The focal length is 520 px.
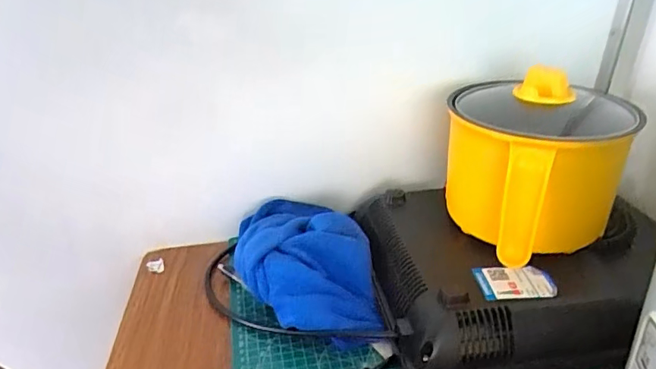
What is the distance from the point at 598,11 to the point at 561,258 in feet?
0.878

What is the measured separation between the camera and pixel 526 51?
1.816 feet

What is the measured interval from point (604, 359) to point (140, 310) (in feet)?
1.458

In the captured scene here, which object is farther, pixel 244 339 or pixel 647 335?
pixel 244 339

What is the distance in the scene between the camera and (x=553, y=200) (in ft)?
1.459

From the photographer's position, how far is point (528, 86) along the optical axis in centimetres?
48.2

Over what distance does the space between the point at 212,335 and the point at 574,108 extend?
1.409 ft

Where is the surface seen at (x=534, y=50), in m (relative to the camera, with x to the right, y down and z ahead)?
(0.219, -0.142, 0.557)

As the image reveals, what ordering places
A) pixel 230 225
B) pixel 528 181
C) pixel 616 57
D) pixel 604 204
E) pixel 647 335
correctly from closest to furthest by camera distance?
pixel 647 335
pixel 528 181
pixel 604 204
pixel 616 57
pixel 230 225

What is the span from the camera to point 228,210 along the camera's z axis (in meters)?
0.776

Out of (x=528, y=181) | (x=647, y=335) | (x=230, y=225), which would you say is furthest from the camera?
(x=230, y=225)

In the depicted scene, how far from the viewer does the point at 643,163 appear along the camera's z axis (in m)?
0.629

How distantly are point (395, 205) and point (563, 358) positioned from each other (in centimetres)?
23.4

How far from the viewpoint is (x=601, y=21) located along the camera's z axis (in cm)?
57.1

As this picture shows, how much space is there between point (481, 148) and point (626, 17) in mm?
282

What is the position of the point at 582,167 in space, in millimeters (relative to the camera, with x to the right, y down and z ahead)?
(214, -14, 441)

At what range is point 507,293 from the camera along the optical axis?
1.464 feet

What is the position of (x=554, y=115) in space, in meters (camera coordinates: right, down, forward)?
(0.233, -0.071, 0.540)

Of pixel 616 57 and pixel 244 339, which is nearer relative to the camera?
pixel 244 339

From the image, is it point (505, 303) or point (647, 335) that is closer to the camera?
point (647, 335)

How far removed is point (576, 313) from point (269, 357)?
0.878 feet

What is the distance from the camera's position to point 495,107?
548 millimetres

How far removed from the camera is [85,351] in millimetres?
651
